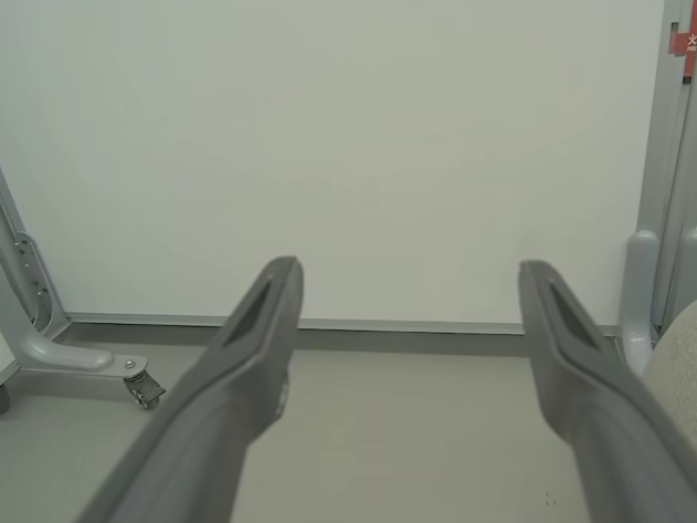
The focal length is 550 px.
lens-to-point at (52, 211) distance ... 89 cm.
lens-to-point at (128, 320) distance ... 98 cm.
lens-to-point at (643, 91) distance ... 61 cm.
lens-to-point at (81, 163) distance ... 83 cm.
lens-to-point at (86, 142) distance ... 81 cm.
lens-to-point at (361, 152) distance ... 73 cm.
